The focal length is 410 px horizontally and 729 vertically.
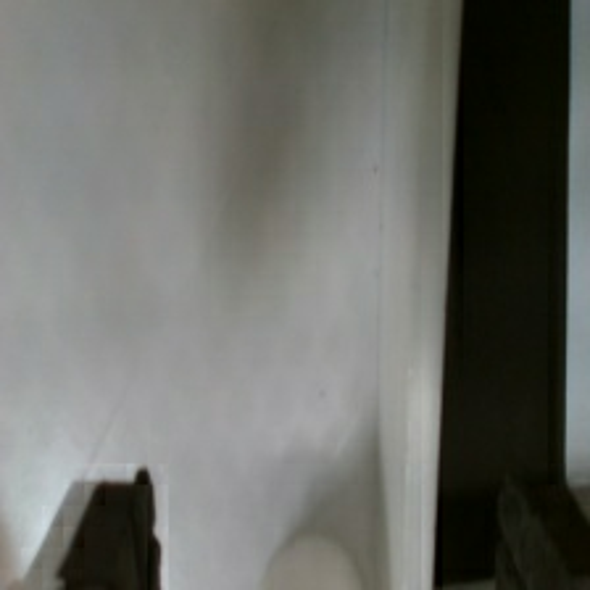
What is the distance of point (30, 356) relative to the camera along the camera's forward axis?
10.7 centimetres

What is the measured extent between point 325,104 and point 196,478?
6.7 centimetres

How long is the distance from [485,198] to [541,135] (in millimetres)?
15

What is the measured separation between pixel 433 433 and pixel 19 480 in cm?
11.4

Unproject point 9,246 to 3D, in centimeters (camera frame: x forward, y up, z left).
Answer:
(10.2, 0.6, 7.1)

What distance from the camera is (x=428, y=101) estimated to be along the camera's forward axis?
101 millimetres

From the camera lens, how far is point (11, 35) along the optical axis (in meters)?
0.09

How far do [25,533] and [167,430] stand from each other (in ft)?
0.15

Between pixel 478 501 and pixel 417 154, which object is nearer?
pixel 417 154

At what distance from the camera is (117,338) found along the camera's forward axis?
0.353 feet

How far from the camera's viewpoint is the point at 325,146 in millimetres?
101

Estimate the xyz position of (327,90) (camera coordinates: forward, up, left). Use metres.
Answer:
(0.099, 0.027, -0.007)

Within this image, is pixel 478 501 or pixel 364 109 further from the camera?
pixel 478 501

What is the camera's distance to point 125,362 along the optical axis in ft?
0.36

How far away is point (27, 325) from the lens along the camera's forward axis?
0.11 metres

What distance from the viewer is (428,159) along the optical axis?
0.339 ft

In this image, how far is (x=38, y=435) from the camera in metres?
0.11

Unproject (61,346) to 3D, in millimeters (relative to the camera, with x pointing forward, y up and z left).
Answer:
(107, -8, 61)

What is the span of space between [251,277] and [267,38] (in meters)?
0.03

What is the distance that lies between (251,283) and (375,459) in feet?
0.15
